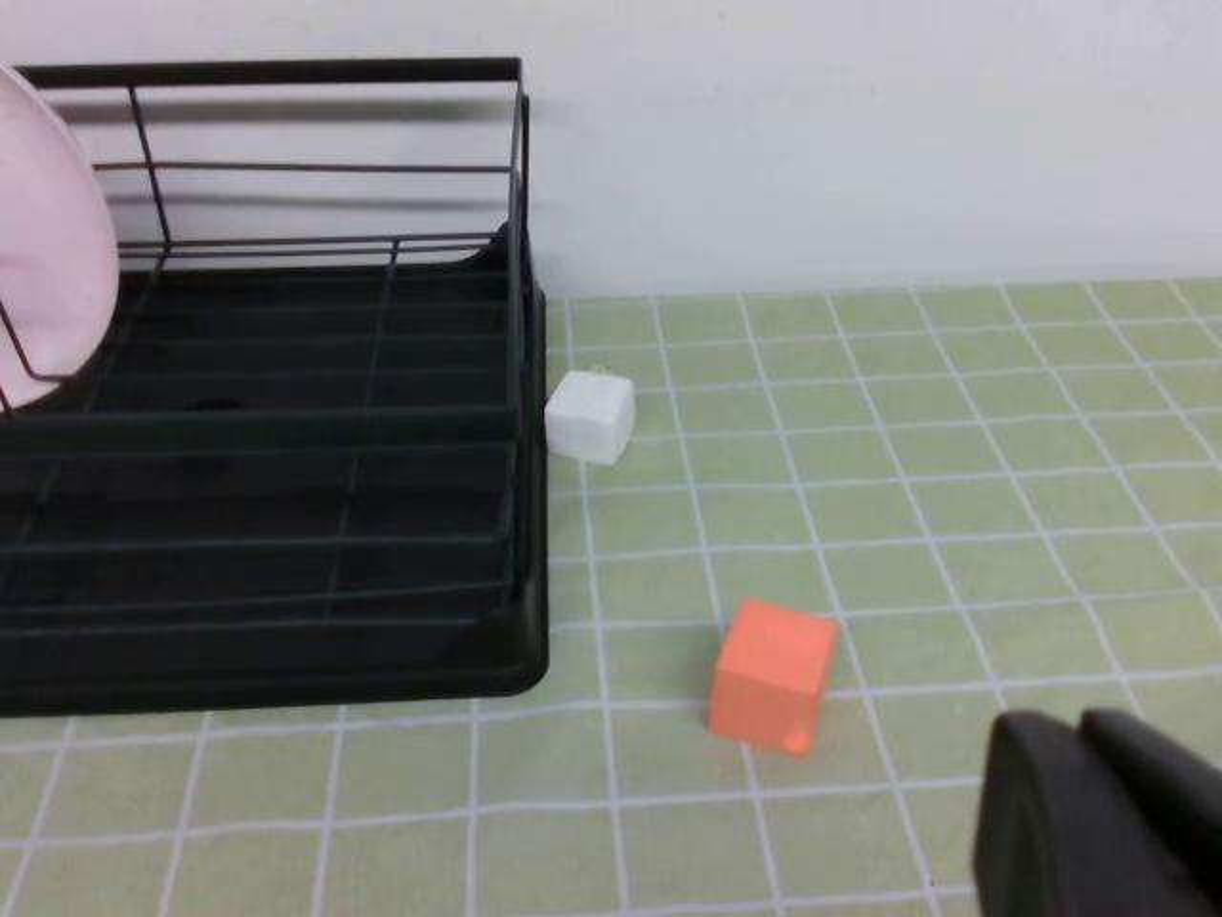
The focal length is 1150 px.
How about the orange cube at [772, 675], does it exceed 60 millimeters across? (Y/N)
N.
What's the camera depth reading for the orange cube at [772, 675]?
385 millimeters.
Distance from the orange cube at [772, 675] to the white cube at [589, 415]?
165 millimeters.
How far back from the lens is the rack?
560 millimeters.
